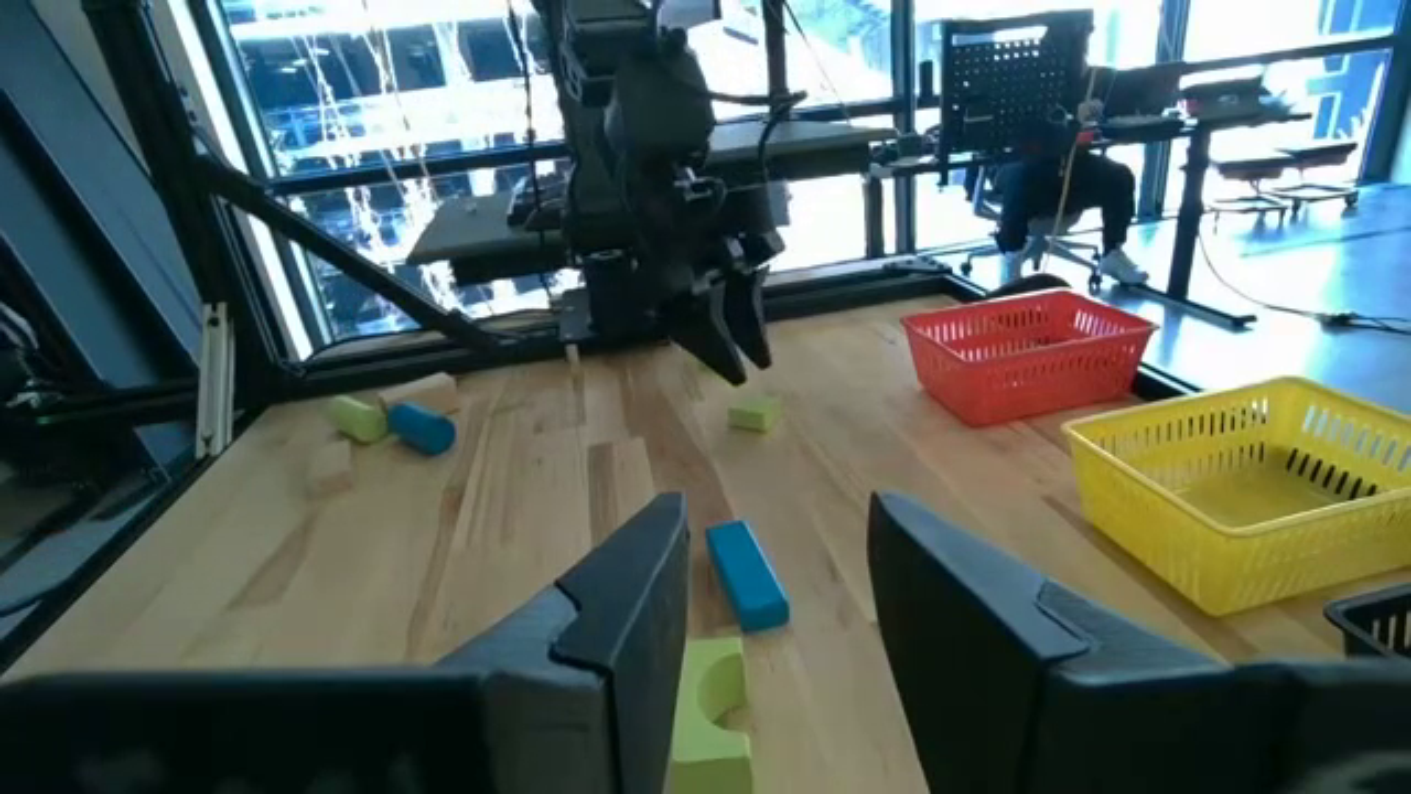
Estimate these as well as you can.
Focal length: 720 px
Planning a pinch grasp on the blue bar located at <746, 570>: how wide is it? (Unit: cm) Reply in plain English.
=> Edge to edge, the blue bar located at <746, 570> spans 2.7 centimetres.
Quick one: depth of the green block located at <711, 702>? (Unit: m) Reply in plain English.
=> From the viewpoint of this photo, the green block located at <711, 702> is 0.294 metres away.
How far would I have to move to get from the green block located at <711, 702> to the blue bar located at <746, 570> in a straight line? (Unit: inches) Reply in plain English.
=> The actual distance between the green block located at <711, 702> and the blue bar located at <746, 570> is close to 3.2 inches.
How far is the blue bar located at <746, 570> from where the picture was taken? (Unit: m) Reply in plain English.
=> Along the camera's viewing axis, the blue bar located at <746, 570> is 0.365 metres out.
